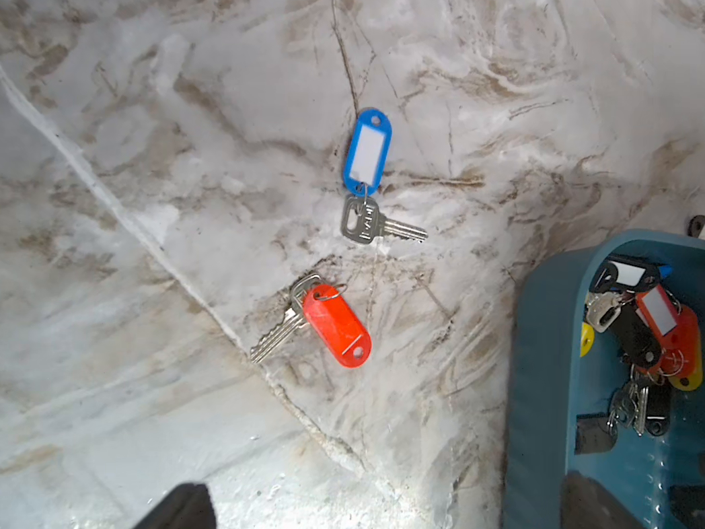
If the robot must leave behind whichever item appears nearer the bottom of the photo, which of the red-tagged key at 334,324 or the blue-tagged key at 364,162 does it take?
the blue-tagged key
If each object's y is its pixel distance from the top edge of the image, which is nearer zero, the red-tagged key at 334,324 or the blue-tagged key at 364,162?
the blue-tagged key
